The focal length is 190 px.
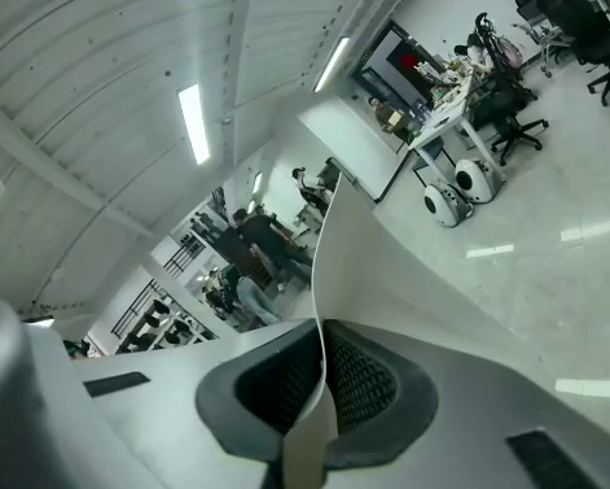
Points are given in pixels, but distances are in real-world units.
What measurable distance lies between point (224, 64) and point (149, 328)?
151.29 inches

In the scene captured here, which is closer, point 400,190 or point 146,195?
point 146,195

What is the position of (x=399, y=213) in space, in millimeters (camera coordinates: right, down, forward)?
(1424, -458, 2729)

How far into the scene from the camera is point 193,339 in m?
2.78

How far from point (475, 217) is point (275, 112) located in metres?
4.02

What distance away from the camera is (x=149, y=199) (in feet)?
8.61

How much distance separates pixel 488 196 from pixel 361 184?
106.14 inches

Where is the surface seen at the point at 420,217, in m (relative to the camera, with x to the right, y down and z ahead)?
(1.424, -0.322, 2.173)

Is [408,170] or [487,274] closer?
[487,274]

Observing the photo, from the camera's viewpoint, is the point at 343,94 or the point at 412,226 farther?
the point at 343,94

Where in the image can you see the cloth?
(386,263)

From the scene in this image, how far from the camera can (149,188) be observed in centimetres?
245.2

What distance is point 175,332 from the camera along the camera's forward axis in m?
2.68

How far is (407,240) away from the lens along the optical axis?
6.915ft

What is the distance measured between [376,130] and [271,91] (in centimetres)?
266.7

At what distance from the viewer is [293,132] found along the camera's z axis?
3.82m

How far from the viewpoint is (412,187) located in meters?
2.92

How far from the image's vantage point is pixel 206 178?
3647 mm
